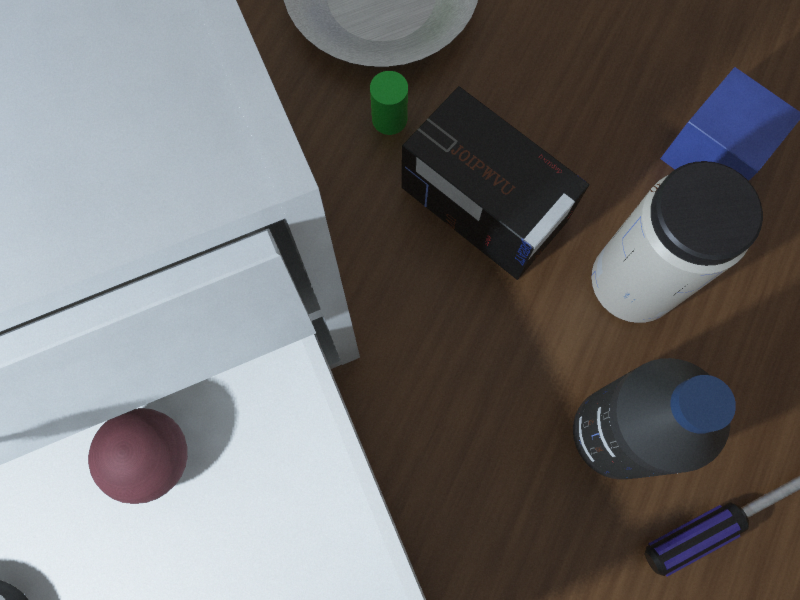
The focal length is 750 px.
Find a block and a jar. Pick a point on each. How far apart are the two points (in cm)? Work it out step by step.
Block: at (735, 127), depth ~ 55.4 cm
Jar: at (677, 241), depth ~ 43.7 cm
Difference across the image ~ 12.8 cm
Depth difference = 55.4 - 43.7 = 11.7 cm
Straight-line distance = sqrt(difference across the image**2 + depth difference**2) = sqrt(12.8**2 + 11.7**2) = 17.3 cm
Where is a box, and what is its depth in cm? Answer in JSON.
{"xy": [489, 182], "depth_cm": 52.7}
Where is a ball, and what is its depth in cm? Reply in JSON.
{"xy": [138, 456], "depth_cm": 47.1}
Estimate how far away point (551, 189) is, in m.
0.526
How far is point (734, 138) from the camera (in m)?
0.552
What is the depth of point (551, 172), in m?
0.530
